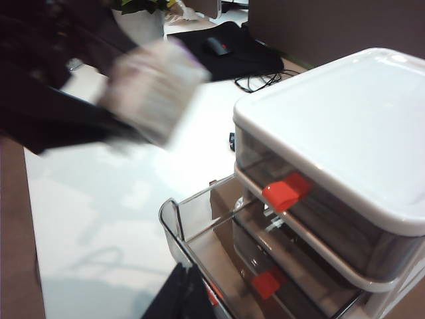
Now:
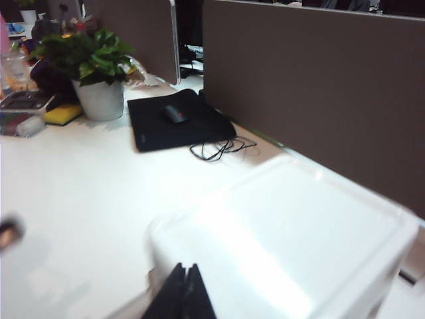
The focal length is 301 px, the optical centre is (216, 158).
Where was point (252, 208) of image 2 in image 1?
[348, 92]
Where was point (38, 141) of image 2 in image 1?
[83, 73]
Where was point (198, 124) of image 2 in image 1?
[243, 57]
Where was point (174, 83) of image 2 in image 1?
[215, 16]
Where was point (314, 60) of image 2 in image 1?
out of view
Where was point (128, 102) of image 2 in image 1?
[168, 35]
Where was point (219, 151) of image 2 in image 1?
[266, 84]
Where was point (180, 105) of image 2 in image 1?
[223, 37]
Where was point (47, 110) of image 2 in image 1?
hidden
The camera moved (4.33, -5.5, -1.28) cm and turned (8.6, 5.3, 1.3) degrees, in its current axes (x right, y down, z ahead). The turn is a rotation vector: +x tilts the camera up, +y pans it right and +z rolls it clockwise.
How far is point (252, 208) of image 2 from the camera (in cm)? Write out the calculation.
Match in image 1: (348, 92)
Lens distortion: small
With the camera's turn undone = (348, 92) rotated by (-8.6, -5.3, -1.3) degrees = (313, 137)
Disparity in y = 137 − 208 = -71 px
Pixels from centre = 137 − 158 = -21 px
Depth = (focal length × move down − pixels from centre × move ahead) / disparity = (301 × (-5.5) − (-21) × (-1.28)) / (-71) = (-1655.5 − 26.88) / (-71) = -1682.38 / (-71) = 23.7 cm
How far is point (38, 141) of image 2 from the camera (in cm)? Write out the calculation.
Match in image 1: (83, 73)
Lens distortion: small
With the camera's turn undone = (83, 73) rotated by (-8.6, -5.3, -1.3) degrees = (51, 121)
Disparity in y = 121 − 141 = -20 px
Pixels from centre = 121 − 158 = -37 px
Depth = (focal length × move down − pixels from centre × move ahead) / disparity = (301 × (-5.5) − (-37) × (-1.28)) / (-20) = (-1655.5 − 47.36) / (-20) = -1702.86 / (-20) = 85.1 cm
